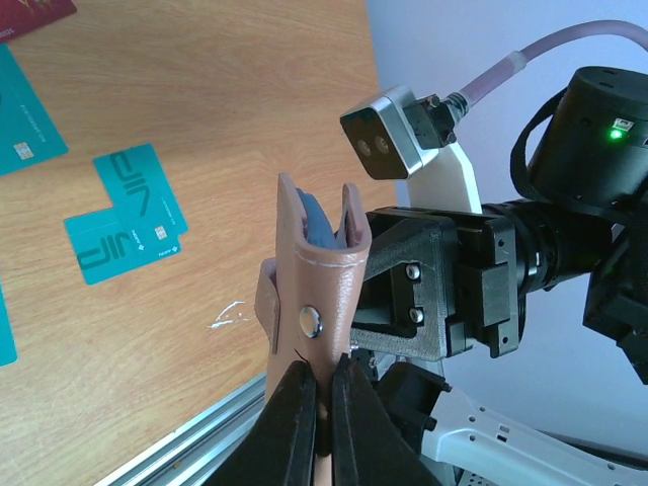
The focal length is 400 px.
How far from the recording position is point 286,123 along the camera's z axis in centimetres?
47.3

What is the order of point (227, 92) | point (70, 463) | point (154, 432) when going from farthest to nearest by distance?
point (227, 92)
point (154, 432)
point (70, 463)

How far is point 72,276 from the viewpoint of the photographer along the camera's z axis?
0.975 ft

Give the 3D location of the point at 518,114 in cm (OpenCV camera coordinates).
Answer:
(28.3, -17.9, 56.3)

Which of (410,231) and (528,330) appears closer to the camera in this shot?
(410,231)

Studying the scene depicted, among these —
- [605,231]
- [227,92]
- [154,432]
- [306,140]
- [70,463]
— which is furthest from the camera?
[306,140]

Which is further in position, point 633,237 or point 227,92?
point 227,92

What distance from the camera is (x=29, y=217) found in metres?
0.278

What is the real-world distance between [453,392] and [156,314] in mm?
304

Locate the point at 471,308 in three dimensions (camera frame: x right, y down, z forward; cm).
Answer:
(6.7, 3.1, 17.7)

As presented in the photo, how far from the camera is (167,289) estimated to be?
13.96 inches

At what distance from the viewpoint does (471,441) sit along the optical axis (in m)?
0.366

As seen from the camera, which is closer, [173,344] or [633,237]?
[633,237]

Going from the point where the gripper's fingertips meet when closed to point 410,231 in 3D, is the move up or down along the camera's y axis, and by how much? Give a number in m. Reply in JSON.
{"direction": "up", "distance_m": 0.038}

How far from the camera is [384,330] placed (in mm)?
188

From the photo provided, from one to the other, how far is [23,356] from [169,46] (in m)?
0.283

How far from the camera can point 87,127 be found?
0.308 metres

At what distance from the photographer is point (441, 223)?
173mm

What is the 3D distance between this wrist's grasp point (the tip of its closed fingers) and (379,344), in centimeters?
9.3

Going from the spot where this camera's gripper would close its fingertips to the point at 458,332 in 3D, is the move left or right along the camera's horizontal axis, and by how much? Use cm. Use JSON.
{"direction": "right", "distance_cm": 6.3}

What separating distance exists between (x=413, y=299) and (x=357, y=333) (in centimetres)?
3.0

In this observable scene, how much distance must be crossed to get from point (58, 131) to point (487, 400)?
30.30 inches

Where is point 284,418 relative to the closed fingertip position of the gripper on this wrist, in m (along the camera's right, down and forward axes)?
(-0.007, -0.004, -0.030)

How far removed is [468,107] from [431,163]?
0.108 ft

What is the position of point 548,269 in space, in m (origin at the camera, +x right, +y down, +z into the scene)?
(0.125, 0.016, 0.217)

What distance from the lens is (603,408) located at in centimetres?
61.3

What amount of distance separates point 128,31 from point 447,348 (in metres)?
0.351
